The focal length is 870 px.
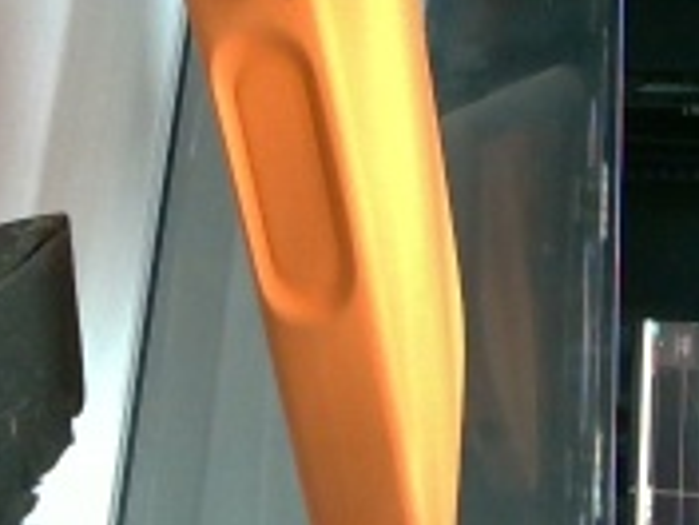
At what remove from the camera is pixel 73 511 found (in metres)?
0.17

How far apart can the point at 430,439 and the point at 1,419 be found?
41 millimetres

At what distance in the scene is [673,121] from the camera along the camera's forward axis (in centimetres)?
188.7

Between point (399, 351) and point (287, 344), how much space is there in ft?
0.03

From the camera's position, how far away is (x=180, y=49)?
0.20m

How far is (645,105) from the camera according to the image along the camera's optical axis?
6.205 ft

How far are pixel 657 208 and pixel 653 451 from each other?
21.08 inches

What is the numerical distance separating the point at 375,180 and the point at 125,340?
12.8 cm

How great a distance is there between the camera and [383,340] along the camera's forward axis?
0.250 ft

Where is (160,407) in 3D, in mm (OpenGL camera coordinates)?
(-41, -31, -198)

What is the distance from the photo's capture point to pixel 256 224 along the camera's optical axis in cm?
6.6

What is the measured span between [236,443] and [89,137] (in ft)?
0.34

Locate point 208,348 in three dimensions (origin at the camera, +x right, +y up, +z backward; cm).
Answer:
(-3.4, -2.1, -22.0)

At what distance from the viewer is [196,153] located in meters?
0.20

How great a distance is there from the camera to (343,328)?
0.07 meters

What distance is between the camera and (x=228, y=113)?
63mm

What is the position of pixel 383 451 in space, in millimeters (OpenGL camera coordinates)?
(3, -18, -84)
